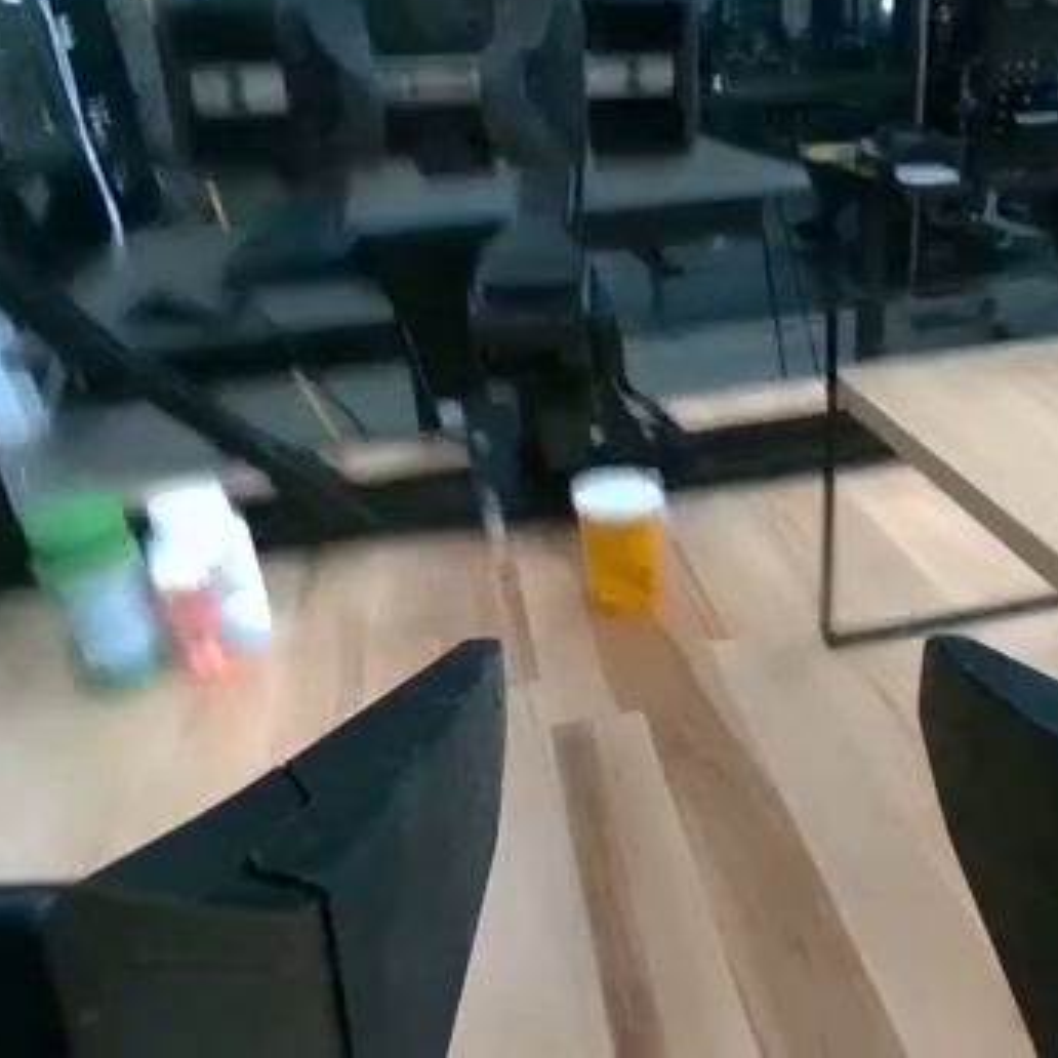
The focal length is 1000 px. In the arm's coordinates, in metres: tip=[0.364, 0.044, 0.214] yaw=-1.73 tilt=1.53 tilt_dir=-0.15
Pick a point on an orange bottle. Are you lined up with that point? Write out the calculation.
Orange bottle: pixel (616, 536)
Where the gripper would land if it went straight down: below the image
Gap right in the image ≈ -0.036 m
Gap up in the image ≈ 0.379 m
Image right, in the arm's axes = (cos(yaw), sin(yaw)) = (cos(-1.73), sin(-1.73)) = (-0.159, -0.987)
Image up, in the arm's axes = (-sin(yaw), cos(yaw)) = (0.987, -0.159)
Move = gap right · image right + gap up · image up = -0.036 · (-0.159, -0.987) + 0.379 · (0.987, -0.159) = (0.380, -0.025) m
New position = tip + move = (0.364, 0.044) + (0.380, -0.025) = (0.744, 0.019) m
Length of the move = √(0.380² + (-0.025)²) = 0.381 m
Lined up (within 0.02 m)? 0.381 ≥ 0.02, so no
